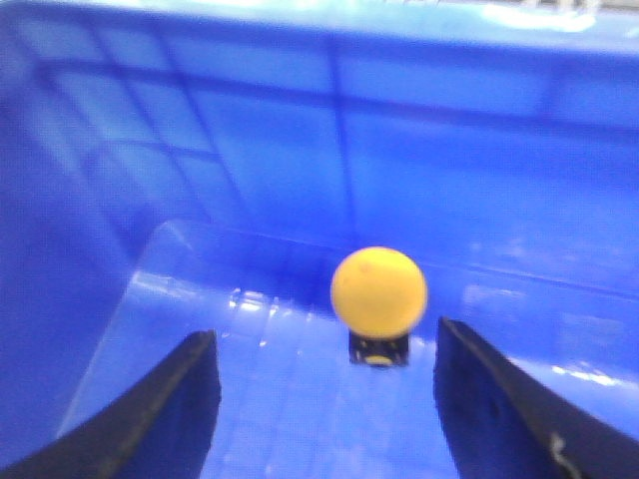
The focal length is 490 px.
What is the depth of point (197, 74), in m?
0.19
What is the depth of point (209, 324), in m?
0.28
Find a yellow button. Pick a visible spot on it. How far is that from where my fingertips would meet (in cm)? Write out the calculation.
Where the fingertips would meet: at (329, 363), depth: about 11.7 cm
Yellow button: at (377, 288), depth: about 20.0 cm
Forward = object depth - fingertip depth = 20.0 - 11.7 = 8.3 cm
Right of the fingertips: about 2.2 cm
Down from the fingertips: about -0.7 cm
Distance = sqrt(forward^2 + right^2 + down^2) = sqrt(8.3^2 + 2.2^2 + (-0.7)^2) = 8.6 cm
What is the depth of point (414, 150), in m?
0.20
